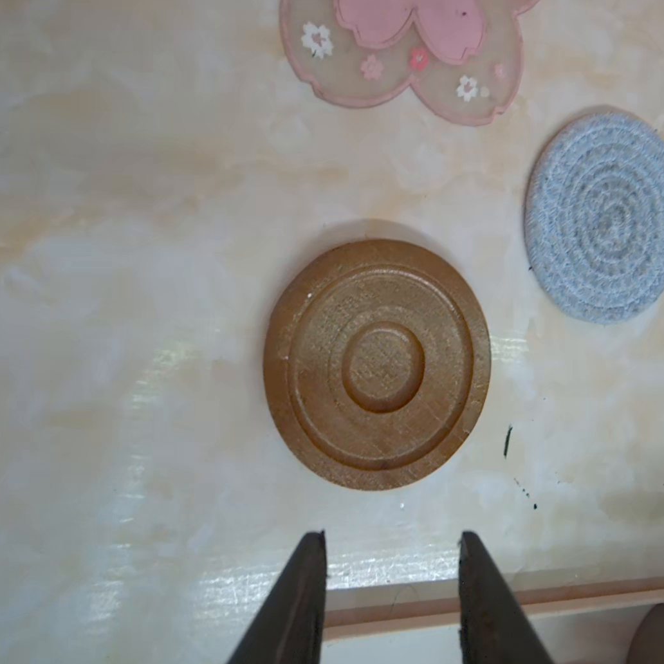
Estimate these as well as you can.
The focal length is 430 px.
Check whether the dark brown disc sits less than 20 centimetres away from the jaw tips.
Yes
